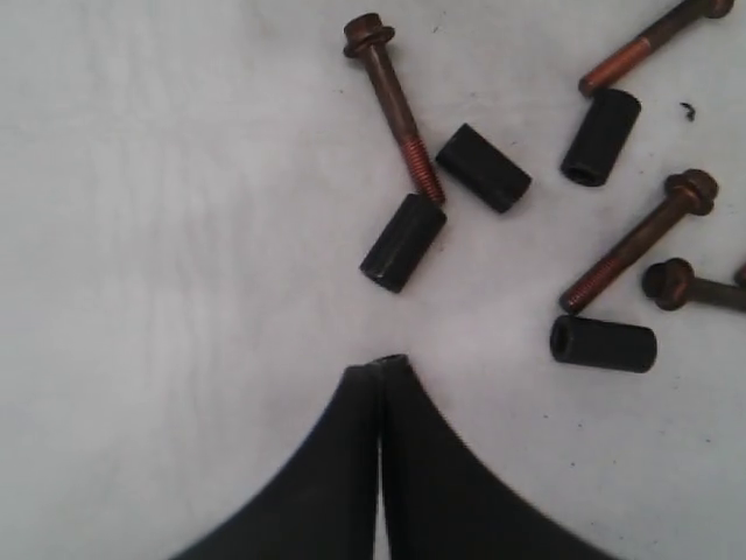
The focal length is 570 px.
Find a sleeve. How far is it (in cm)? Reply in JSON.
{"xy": [402, 242], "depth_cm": 20.2}
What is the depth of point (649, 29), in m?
0.227
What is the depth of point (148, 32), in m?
0.210
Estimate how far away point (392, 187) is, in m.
0.215
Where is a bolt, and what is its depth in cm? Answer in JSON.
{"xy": [635, 239], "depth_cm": 21.6}
